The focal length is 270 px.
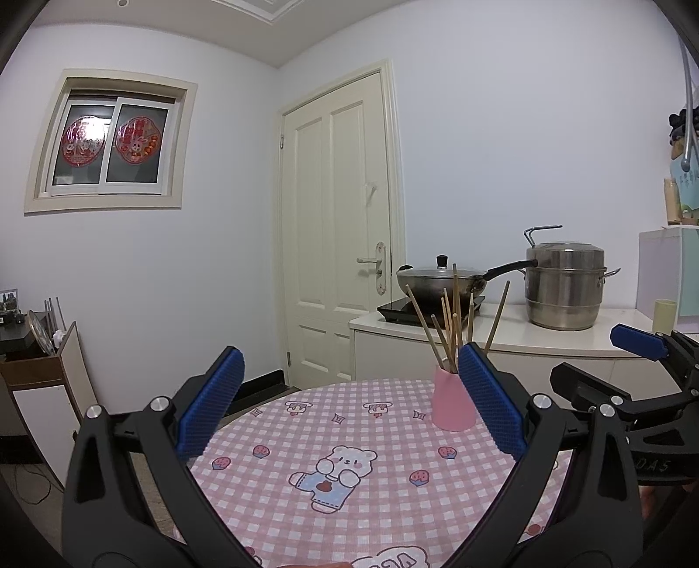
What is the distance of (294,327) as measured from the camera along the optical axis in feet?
5.839

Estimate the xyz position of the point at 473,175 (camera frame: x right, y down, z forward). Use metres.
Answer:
(0.516, -0.398, 1.014)

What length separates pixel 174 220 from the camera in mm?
1299

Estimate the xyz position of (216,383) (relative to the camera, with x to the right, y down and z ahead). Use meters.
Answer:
(-0.050, 0.042, 0.084)

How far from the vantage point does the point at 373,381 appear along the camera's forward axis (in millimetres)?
570

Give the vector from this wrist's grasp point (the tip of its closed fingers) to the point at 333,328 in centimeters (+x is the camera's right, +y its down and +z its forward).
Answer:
(-10.5, 31.2, 142.7)

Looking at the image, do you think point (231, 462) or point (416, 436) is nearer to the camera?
point (231, 462)

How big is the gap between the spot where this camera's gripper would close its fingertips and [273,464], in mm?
312

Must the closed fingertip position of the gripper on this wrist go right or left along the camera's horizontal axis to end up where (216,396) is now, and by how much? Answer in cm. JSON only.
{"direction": "left", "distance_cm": 5.0}

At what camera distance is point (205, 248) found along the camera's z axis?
1.462 metres

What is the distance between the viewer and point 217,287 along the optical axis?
153.3 centimetres

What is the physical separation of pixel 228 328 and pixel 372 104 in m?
1.597

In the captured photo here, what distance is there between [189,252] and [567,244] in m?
1.759

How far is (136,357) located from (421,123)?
6.349 ft

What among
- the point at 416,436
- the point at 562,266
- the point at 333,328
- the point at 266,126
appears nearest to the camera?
the point at 416,436

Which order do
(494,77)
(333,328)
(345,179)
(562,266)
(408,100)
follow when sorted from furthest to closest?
(333,328) > (345,179) > (408,100) > (494,77) > (562,266)

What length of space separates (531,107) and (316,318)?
1630mm

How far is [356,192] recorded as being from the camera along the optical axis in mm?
1385

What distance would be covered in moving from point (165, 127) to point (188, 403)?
186.3 cm

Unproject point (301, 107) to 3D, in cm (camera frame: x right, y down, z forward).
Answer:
(-34.6, -111.8, 160.0)

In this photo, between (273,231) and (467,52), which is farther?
(273,231)

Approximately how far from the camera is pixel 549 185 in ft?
2.689

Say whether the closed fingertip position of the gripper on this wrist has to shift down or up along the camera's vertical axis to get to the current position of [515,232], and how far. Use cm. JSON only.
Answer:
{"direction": "up", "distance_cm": 18.2}

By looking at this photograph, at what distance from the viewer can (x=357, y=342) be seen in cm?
81.8

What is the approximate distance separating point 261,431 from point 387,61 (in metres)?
1.673

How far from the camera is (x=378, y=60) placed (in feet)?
3.938

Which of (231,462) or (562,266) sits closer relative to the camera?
(231,462)
